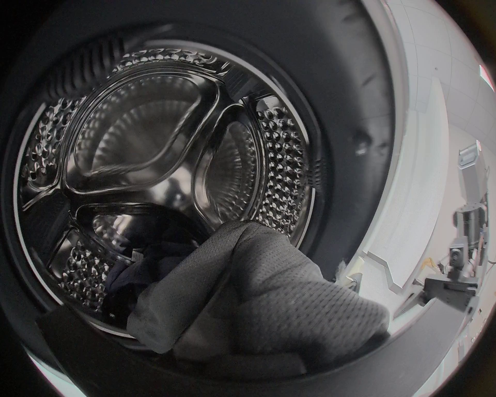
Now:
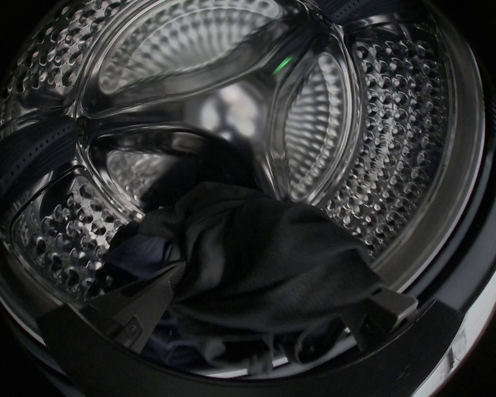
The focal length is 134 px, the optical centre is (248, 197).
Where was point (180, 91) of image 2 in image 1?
[140, 179]
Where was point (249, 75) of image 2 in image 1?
[178, 164]
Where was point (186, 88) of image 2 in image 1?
[143, 177]
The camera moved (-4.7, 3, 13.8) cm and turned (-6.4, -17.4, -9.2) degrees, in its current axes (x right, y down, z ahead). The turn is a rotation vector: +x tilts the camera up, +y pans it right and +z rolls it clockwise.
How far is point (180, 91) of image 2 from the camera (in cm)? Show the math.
Match in image 1: (140, 179)
Lens distortion: too large to triangulate
Estimated depth ≈ 11.2 cm
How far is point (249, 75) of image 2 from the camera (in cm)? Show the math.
Match in image 1: (178, 164)
Lens distortion: too large to triangulate
Estimated depth ≈ 11.3 cm
